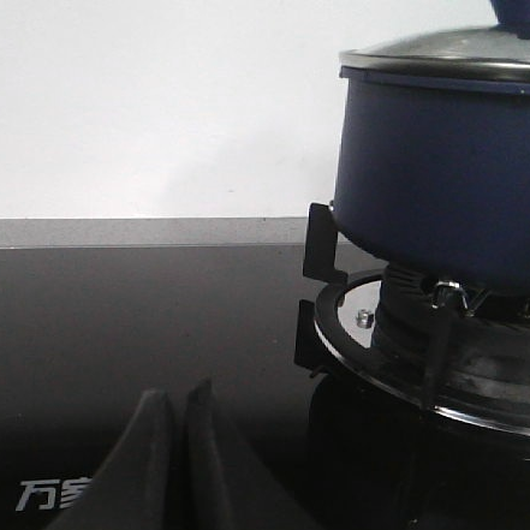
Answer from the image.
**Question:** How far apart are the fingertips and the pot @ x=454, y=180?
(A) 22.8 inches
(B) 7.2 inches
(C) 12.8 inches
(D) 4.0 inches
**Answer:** B

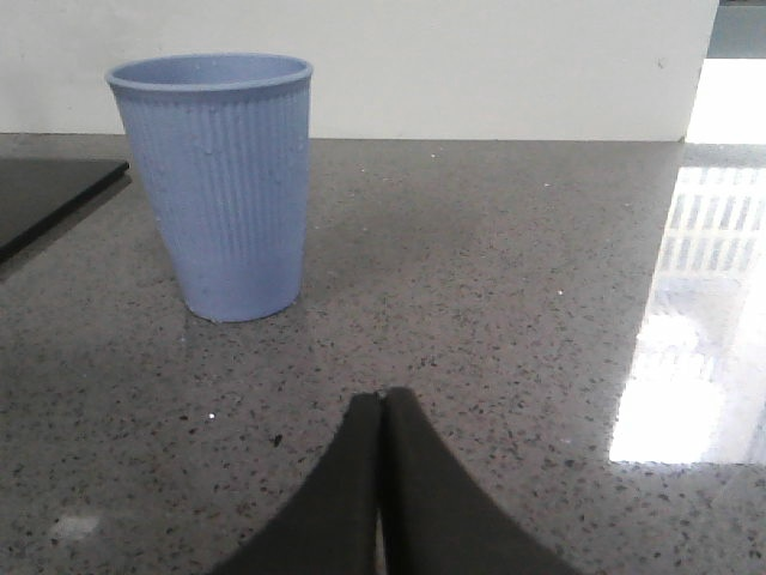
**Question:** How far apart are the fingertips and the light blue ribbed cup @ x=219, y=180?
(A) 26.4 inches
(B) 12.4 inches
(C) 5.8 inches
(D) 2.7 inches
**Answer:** C

